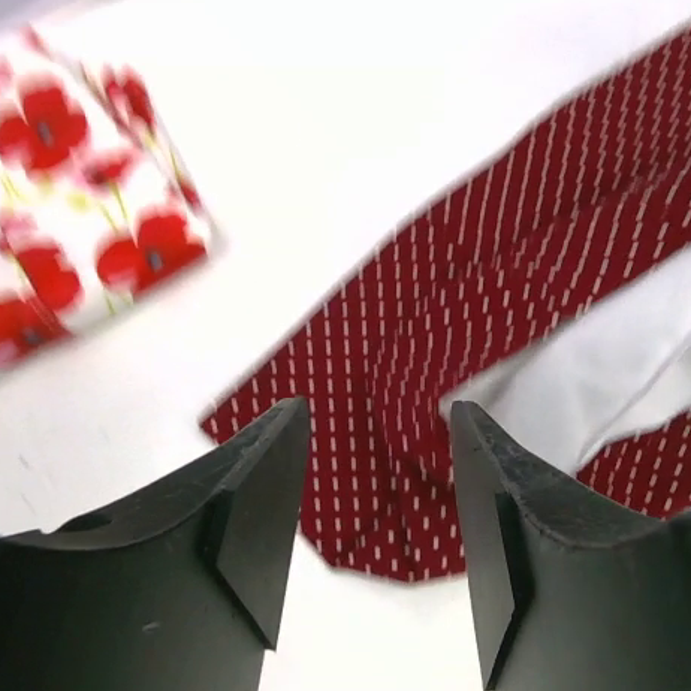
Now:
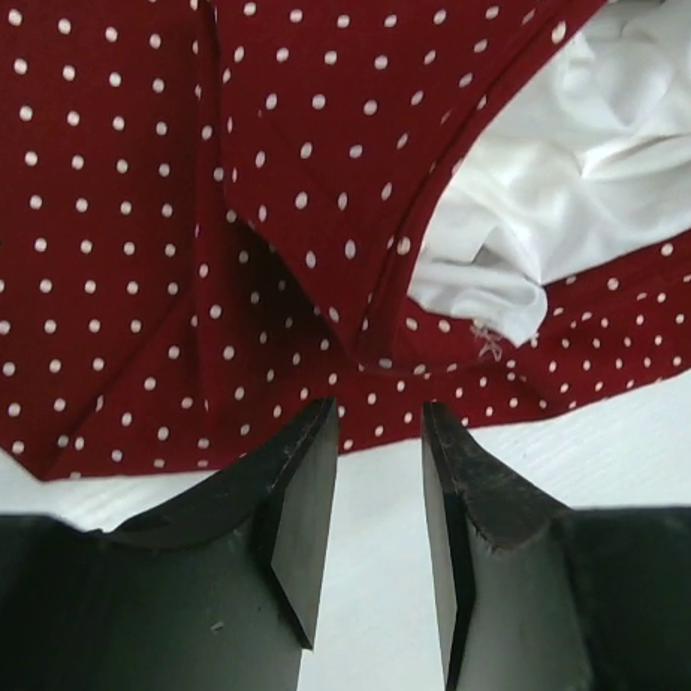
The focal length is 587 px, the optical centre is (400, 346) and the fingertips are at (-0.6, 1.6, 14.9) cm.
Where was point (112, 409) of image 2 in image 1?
[370, 540]
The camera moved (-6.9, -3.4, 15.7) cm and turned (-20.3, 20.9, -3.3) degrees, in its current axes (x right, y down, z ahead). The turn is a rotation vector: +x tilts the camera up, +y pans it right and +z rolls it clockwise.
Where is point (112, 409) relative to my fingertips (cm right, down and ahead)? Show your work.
Match in image 1: (370, 540)
Lens distortion: small
Without the rotation = (370, 540) rotated by (20.3, -20.9, 3.3) degrees = (141, 322)
Parallax in y = 322 - 409 = -87 px
Pixels from centre = 322 - 346 = -24 px
Depth = (focal length * move down - pixels from centre * move ahead) / parallax = (587 * (-3.4) - (-24) * 15.7) / (-87) = (-1995.8 - (-376.8)) / (-87) = -1619 / (-87) = 18.6 cm
Right of the camera = (x - centre x) * depth / focal length = (112 - 400) * 18.6 / 587 = -9.1 cm
Down from the camera = (y - centre y) * depth / focal length = (409 - 346) * 18.6 / 587 = 2.0 cm
From the fingertips = (right, down, depth) - fingertips = (-9.1, 2.0, 18.6) - (-0.6, 1.6, 14.9) = (-8.5, 0.4, 3.7) cm
Between the fingers? no
